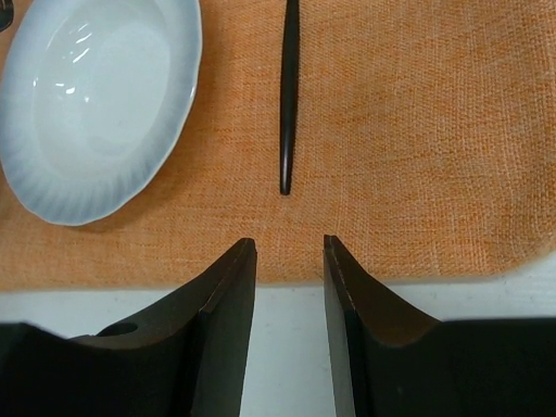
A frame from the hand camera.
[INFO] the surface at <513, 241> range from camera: 15.3 cm.
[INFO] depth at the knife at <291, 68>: 23.0 cm.
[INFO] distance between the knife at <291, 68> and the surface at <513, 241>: 14.1 cm.
